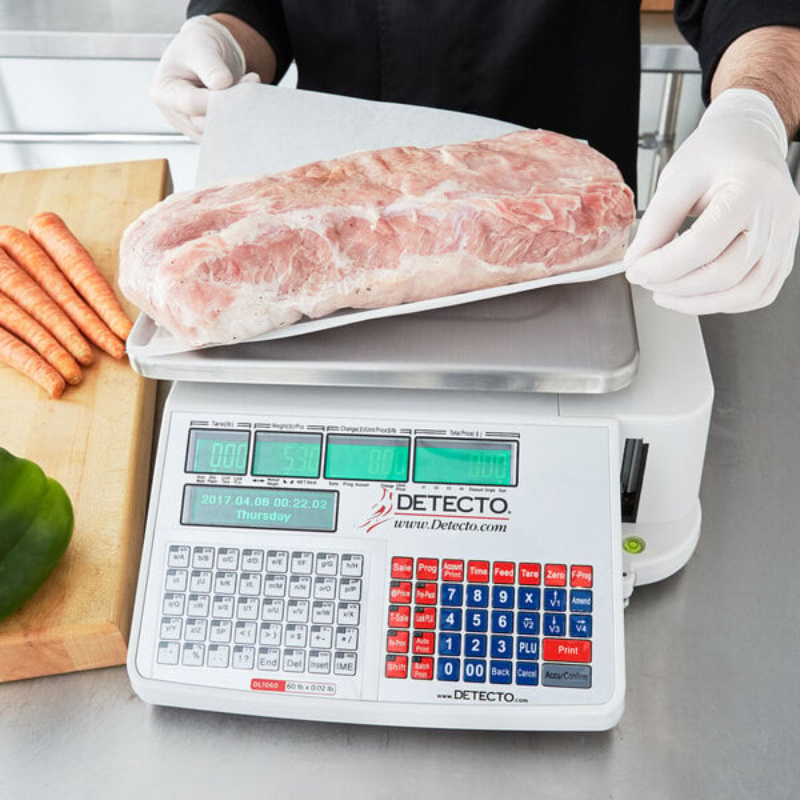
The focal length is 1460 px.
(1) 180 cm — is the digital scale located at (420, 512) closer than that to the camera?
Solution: Yes.
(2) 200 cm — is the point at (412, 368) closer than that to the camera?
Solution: Yes.
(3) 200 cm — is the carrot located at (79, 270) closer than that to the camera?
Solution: Yes.
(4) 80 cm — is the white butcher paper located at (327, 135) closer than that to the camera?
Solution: No.
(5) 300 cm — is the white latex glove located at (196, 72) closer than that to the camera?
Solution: Yes.
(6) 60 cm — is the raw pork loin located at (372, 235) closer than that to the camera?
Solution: No.
